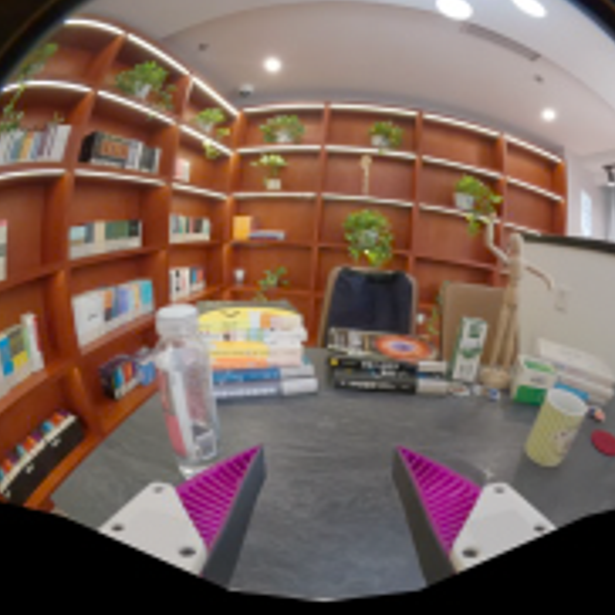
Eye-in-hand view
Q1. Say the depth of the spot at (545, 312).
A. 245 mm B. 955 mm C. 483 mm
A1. B. 955 mm

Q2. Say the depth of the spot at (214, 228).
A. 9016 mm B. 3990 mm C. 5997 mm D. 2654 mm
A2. D. 2654 mm

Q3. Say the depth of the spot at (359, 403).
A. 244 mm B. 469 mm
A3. B. 469 mm

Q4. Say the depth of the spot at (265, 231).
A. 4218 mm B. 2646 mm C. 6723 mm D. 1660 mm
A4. B. 2646 mm

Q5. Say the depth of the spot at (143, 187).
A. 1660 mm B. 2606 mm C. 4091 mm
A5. A. 1660 mm

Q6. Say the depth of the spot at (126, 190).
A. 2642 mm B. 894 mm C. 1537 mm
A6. C. 1537 mm

